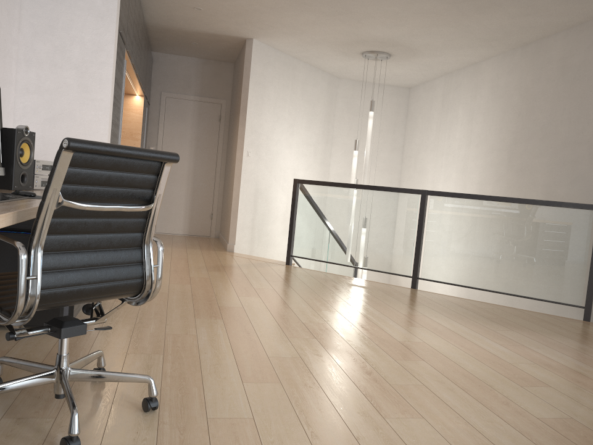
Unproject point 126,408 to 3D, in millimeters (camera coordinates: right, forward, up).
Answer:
(-654, 2110, -716)

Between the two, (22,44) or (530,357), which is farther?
(22,44)

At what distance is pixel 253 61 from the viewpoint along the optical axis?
6899mm

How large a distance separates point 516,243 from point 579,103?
1452 millimetres

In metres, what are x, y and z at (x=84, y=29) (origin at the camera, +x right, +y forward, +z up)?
(-1.42, 3.67, 1.29)

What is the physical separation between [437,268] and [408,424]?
3355 mm

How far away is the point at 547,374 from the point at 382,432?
1427 millimetres

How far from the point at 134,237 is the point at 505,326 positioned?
3158 millimetres

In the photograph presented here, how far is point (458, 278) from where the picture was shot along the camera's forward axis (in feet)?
17.4

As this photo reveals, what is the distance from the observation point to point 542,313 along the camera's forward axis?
4840 mm

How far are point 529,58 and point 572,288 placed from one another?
2630mm

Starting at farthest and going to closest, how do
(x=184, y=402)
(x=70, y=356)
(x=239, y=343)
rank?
(x=239, y=343) → (x=70, y=356) → (x=184, y=402)

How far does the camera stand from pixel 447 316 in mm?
4335

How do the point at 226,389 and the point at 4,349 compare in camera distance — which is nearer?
the point at 226,389

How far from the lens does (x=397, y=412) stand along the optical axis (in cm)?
232

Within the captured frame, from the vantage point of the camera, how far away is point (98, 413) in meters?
2.05

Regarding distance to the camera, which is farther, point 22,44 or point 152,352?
point 22,44

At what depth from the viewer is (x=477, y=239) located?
17.1 ft

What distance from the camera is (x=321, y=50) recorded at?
7.13m

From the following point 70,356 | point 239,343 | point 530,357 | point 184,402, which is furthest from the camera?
point 530,357

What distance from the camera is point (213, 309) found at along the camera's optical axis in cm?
384

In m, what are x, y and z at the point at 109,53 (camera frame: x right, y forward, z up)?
(-1.27, 3.72, 1.15)

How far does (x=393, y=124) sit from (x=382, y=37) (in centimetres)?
286
